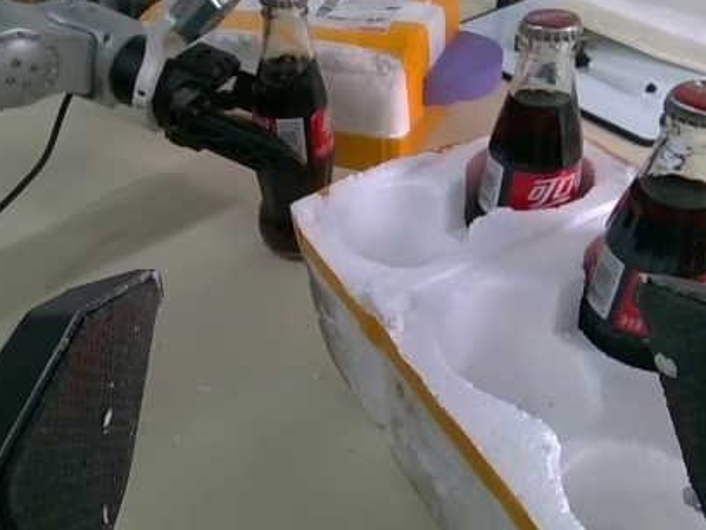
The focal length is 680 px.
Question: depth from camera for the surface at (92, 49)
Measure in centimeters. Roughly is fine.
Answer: 41cm.

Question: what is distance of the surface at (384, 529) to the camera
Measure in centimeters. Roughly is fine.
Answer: 31cm.

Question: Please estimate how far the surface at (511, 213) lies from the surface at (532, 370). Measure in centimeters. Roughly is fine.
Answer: 8cm.

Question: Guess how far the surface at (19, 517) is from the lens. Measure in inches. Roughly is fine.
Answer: 2in.

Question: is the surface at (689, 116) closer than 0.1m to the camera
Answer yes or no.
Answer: No.

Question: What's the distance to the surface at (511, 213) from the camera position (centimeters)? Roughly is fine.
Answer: 33cm.

